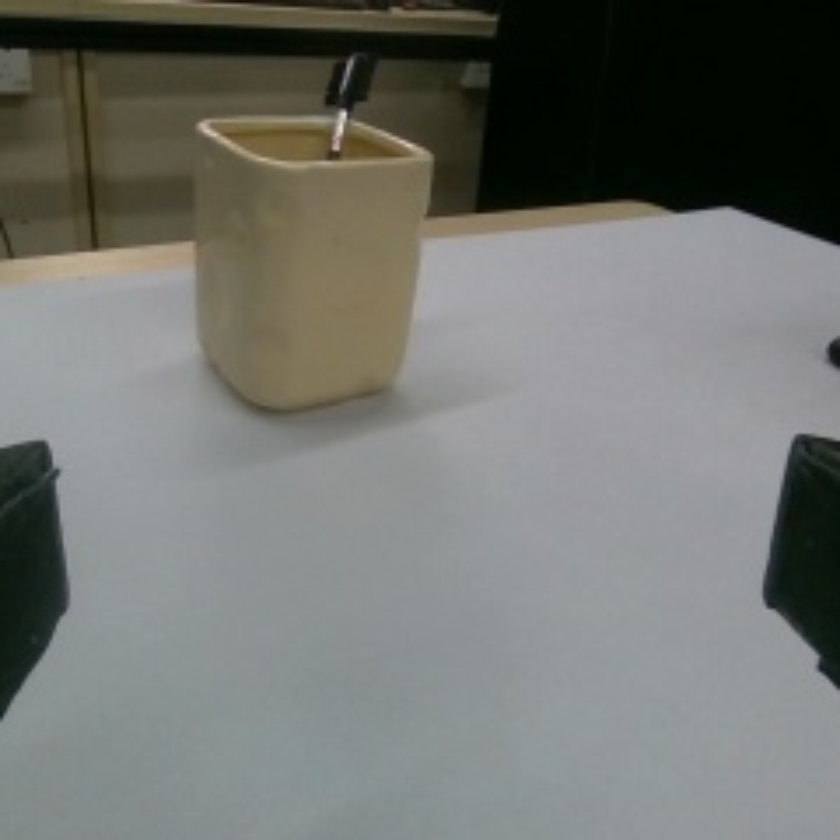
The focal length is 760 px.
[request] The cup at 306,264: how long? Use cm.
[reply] 13.3 cm
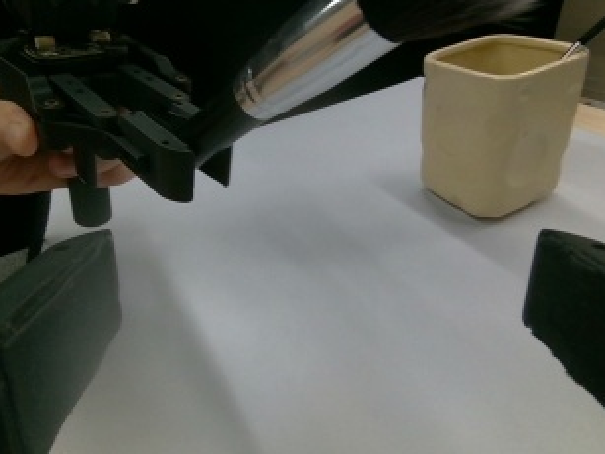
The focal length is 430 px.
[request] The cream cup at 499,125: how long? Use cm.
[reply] 13.7 cm
